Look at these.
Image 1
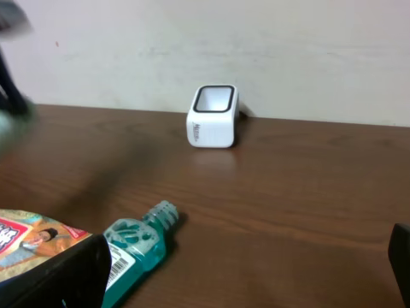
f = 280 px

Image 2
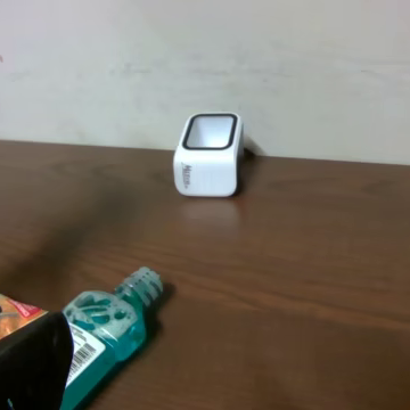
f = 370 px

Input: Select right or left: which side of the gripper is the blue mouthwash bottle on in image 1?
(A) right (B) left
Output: B
